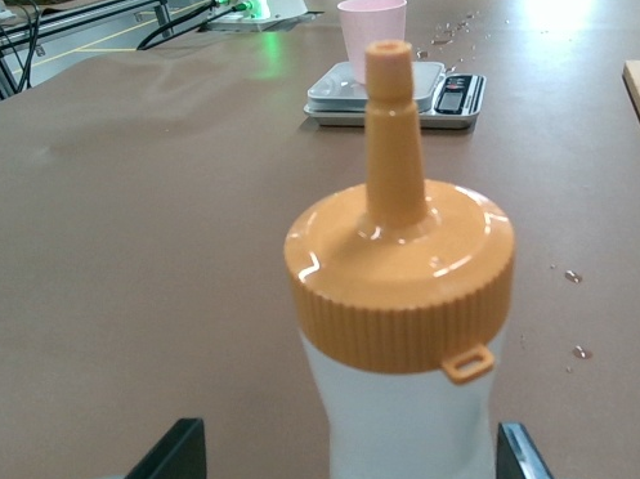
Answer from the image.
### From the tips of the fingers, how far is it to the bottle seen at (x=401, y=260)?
about 8.7 centimetres

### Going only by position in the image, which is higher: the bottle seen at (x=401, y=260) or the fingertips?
the bottle seen at (x=401, y=260)

